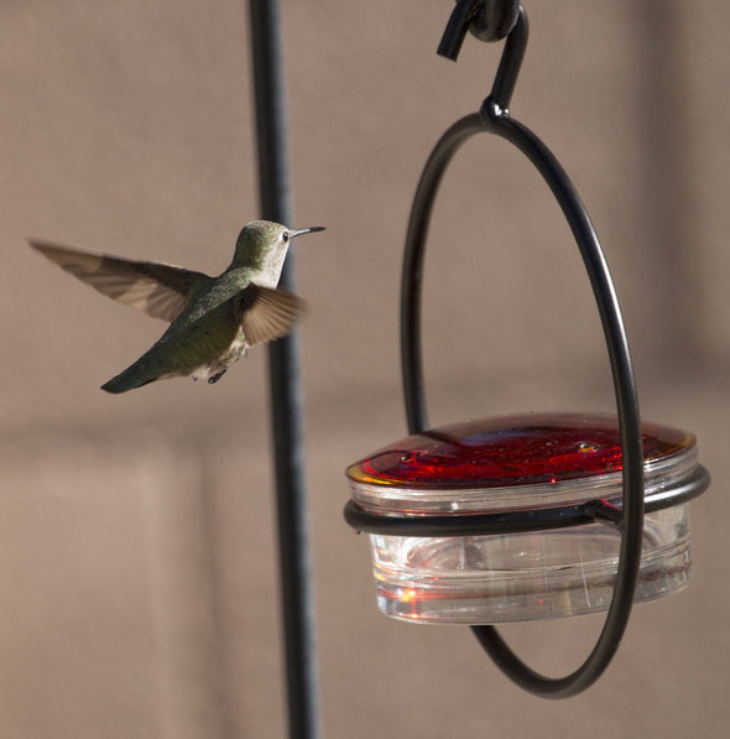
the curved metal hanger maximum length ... 195 mm
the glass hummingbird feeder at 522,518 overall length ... 106 mm
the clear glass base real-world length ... 98 mm
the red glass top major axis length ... 107 mm
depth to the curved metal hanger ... 409 mm
